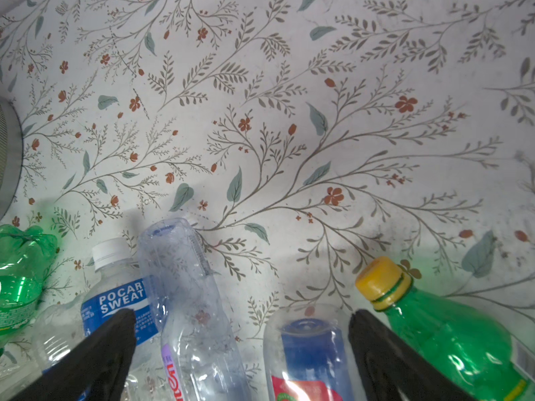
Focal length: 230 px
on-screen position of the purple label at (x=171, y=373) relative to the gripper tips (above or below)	Below.
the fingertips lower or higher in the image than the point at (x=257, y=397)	Higher.
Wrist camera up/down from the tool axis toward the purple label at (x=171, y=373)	Down.
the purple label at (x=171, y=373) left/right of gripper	Left.
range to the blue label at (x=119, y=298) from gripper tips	5.5 in.
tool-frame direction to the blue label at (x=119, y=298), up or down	Down.
